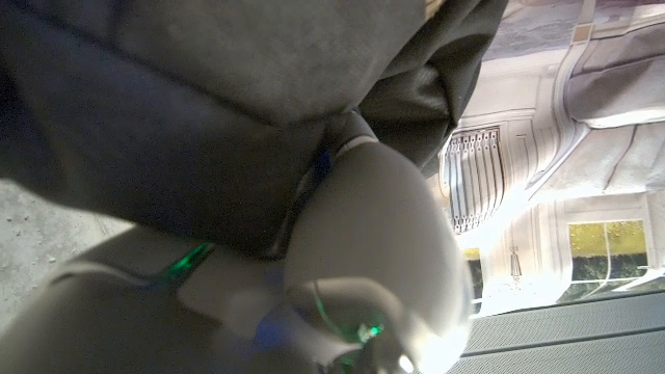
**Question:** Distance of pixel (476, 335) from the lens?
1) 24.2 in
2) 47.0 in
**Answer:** 2

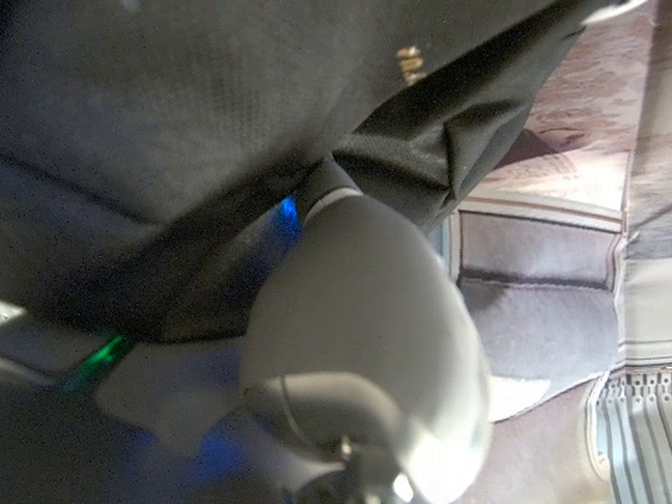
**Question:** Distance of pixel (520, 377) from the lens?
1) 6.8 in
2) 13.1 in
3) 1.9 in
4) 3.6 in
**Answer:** 2

